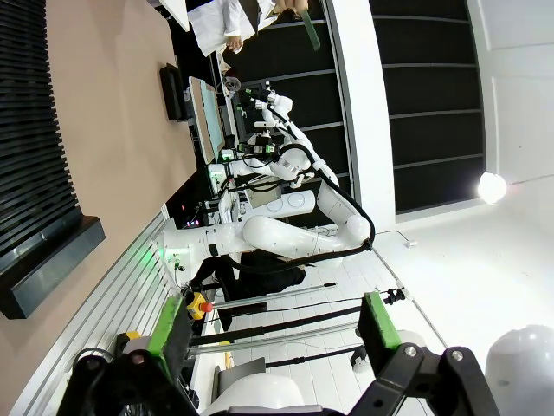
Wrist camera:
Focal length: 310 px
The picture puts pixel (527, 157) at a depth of 4.09 m.
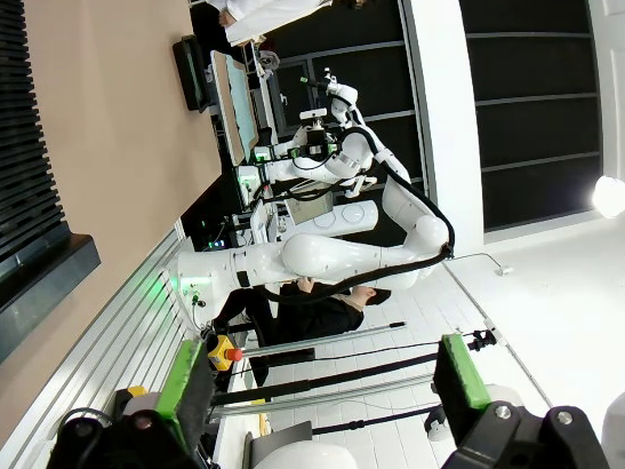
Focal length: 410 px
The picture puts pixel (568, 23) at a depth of 4.50 m.
